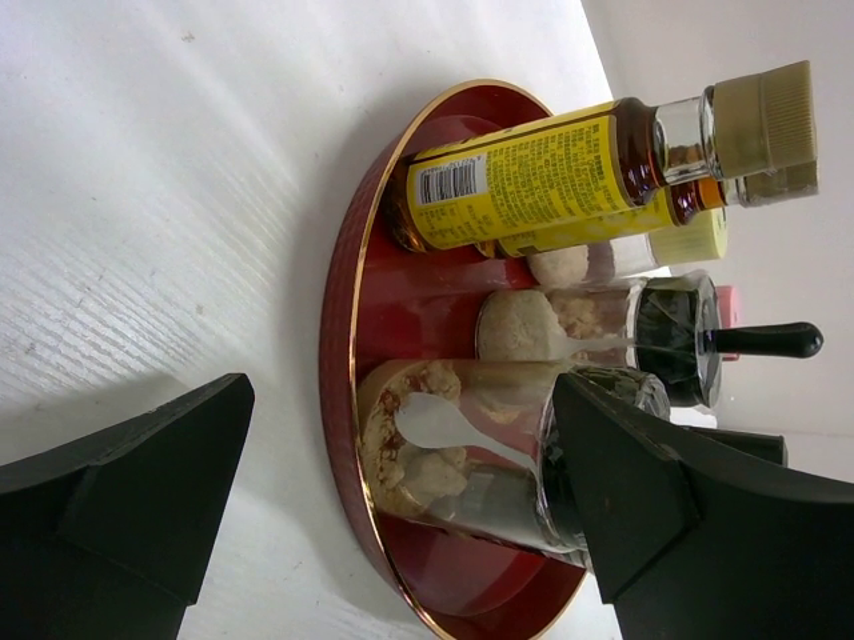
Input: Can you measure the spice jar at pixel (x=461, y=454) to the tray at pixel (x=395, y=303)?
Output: around 8.1cm
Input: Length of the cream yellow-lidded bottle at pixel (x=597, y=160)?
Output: around 14.8cm
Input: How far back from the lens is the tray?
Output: around 23.6cm
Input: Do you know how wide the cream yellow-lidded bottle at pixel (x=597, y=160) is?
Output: around 3.5cm
